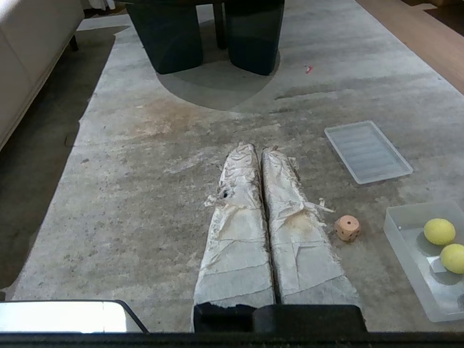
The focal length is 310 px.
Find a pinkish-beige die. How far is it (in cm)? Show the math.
Pixel: (347, 228)
Endpoints: (339, 217), (355, 238)
Apparent span = sqrt((355 - 339)**2 + (238 - 217)**2) = 26 px
Actual span ~ 6.4 cm
Depth = focal length * actual span / apparent span = 310 * 6.4 / 26 = 76.3 cm
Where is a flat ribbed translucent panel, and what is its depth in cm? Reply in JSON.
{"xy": [368, 151], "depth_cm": 103.5}
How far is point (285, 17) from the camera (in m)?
1.877
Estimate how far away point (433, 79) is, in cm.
130.3
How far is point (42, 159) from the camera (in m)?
1.154
